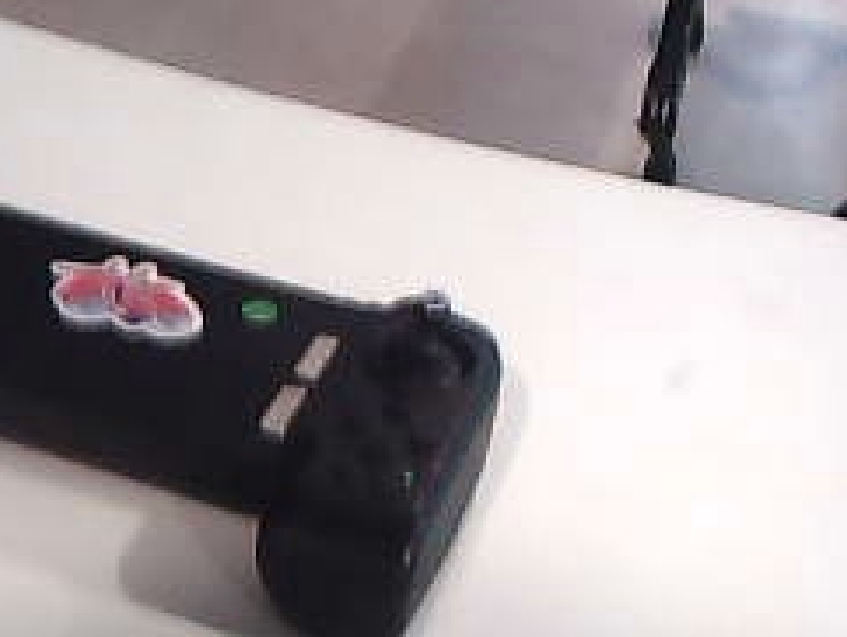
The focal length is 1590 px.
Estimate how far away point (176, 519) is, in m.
0.43
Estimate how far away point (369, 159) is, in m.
0.58
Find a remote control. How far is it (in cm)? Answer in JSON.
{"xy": [323, 414], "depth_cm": 40.7}
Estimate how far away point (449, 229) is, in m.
0.55
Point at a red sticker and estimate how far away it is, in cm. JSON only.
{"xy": [113, 292], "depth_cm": 45.8}
